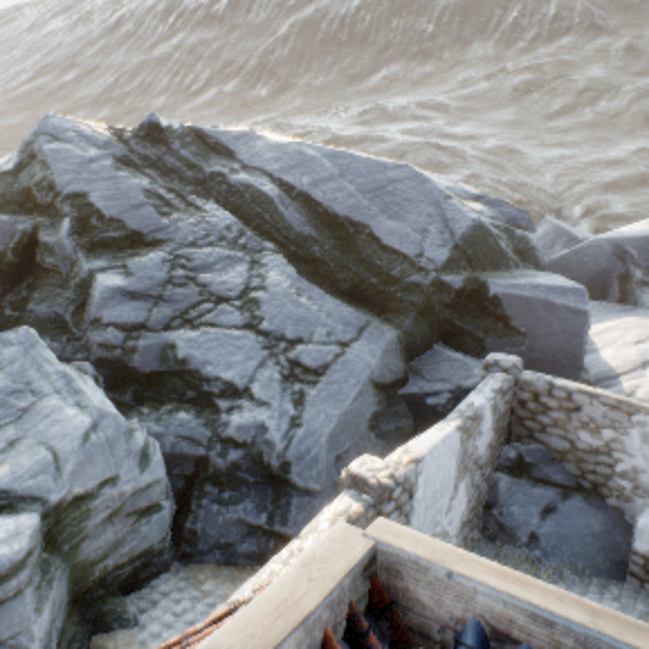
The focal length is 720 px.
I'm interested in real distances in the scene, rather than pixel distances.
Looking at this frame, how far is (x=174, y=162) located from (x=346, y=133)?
2998 centimetres

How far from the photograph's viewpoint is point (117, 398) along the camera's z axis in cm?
1407

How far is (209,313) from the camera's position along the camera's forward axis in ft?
47.9

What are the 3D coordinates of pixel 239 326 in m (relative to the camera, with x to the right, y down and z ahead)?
(-1.73, -0.03, 14.42)

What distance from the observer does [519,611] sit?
2.77 m

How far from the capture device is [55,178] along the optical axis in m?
16.8

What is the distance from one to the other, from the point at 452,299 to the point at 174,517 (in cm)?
781

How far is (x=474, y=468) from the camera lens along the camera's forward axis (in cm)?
1340

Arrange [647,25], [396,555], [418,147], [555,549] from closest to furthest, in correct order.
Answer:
[396,555], [555,549], [418,147], [647,25]

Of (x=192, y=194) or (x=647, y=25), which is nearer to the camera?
(x=192, y=194)

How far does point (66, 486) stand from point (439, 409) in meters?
8.44

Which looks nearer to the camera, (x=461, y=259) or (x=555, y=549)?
(x=555, y=549)

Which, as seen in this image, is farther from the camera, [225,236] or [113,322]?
[225,236]

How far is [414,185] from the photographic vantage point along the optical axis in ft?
62.0

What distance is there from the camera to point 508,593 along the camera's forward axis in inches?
110

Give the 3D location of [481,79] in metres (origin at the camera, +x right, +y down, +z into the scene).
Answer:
(15.43, -24.31, 68.66)

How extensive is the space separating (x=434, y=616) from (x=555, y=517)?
1228 cm

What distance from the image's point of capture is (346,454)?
538 inches

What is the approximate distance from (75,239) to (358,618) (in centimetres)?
1460

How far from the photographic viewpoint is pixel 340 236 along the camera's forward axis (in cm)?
1760

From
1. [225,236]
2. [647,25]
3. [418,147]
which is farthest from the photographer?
[647,25]

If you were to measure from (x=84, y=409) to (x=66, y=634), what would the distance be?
305 cm

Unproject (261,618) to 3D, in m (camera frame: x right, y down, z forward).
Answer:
(-0.22, 0.95, 2.55)
